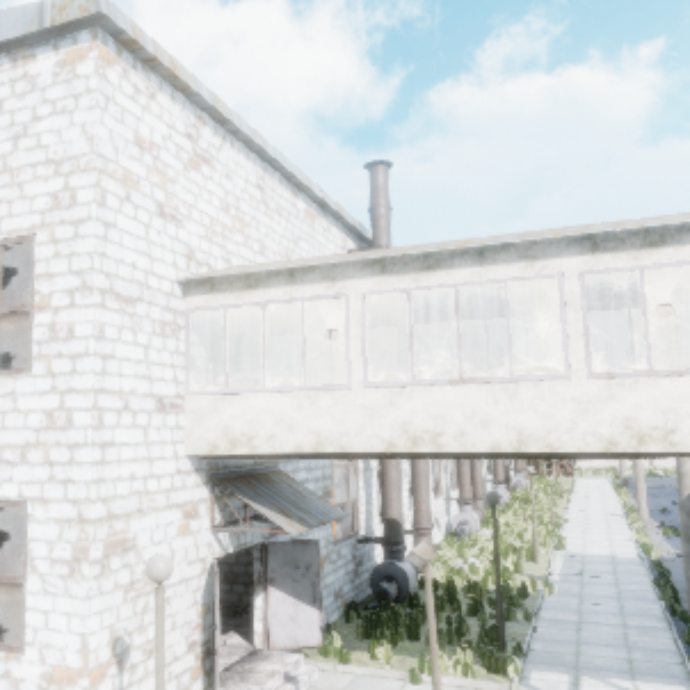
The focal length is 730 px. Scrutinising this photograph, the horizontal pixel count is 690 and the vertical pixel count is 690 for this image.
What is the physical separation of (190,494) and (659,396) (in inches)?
292

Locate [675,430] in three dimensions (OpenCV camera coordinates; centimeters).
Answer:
(428, 112, 1026)

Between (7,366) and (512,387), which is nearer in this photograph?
(512,387)

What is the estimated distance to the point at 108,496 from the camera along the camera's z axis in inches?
403

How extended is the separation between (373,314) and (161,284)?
496 cm

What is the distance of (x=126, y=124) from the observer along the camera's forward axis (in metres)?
11.3

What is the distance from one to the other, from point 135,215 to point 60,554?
206 inches

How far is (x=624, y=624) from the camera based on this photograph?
1913 cm

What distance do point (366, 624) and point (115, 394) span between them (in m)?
9.78

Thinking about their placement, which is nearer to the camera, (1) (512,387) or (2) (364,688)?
(1) (512,387)

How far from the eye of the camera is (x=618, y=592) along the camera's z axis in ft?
74.8

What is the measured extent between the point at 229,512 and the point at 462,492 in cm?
2187

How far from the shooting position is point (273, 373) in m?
16.3

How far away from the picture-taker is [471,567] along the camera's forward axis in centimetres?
2518

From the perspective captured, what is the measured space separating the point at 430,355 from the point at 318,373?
50.5 ft

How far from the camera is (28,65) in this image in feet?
36.1

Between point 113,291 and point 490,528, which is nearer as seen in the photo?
point 113,291

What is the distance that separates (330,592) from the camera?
1897 cm

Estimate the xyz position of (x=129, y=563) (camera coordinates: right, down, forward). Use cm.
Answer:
(-324, 324, 1062)

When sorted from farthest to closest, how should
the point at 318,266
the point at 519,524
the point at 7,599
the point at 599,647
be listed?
1. the point at 519,524
2. the point at 7,599
3. the point at 599,647
4. the point at 318,266

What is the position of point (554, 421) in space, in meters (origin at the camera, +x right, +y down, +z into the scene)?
(2.86, 1.06, 10.71)

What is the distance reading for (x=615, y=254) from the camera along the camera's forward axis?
10.7 m

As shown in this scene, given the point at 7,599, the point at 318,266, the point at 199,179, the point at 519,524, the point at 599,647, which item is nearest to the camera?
the point at 318,266
